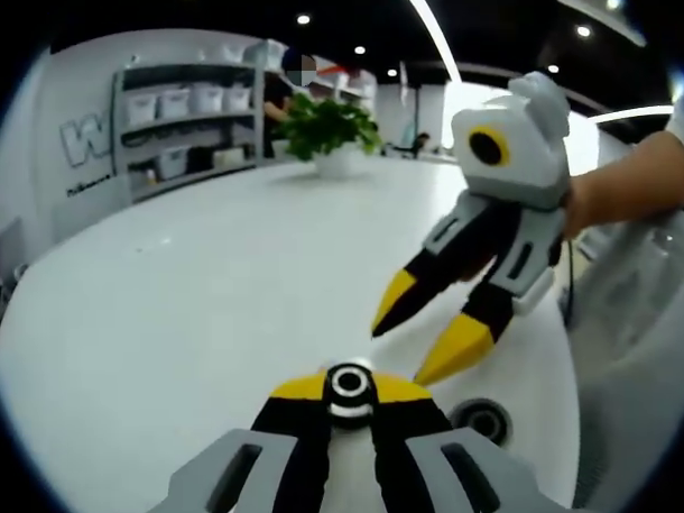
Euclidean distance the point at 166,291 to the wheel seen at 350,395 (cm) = 23.2
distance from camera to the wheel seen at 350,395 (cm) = 11.1
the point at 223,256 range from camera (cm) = 29.0
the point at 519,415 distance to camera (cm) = 9.9
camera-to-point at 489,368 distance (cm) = 14.0
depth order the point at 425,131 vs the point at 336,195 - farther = point at 425,131
